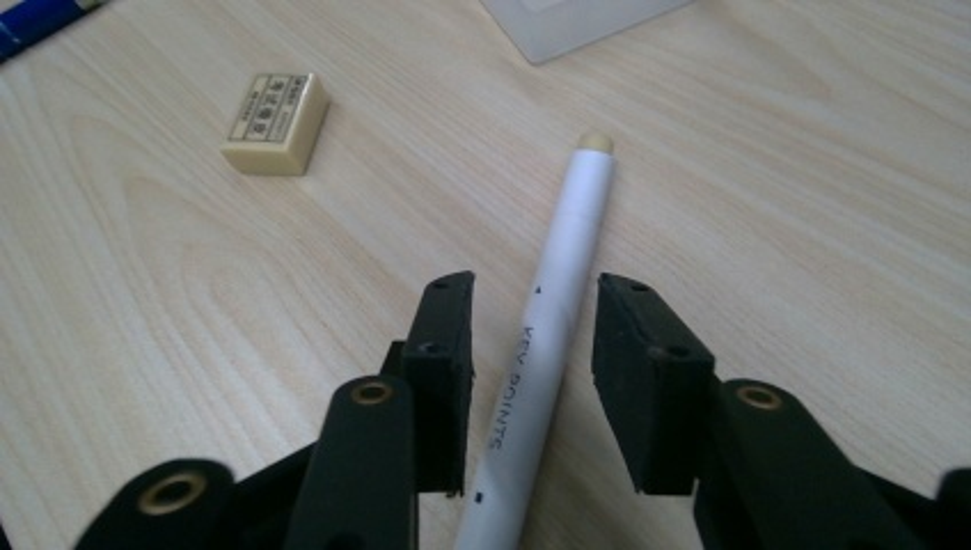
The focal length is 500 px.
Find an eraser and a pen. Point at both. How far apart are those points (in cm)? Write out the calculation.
Eraser: pixel (275, 122), depth ≈ 15.0 cm
Pen: pixel (562, 285), depth ≈ 11.8 cm
Difference across the image ≈ 9.5 cm
Depth difference = 15.0 − 11.8 = 3.2 cm
Straight-line distance = √(difference across the image² + depth difference²) = √(9.5² + 3.2²) = 10.0 cm
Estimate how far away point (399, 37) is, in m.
0.180
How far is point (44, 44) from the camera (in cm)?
19.6
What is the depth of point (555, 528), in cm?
10.4
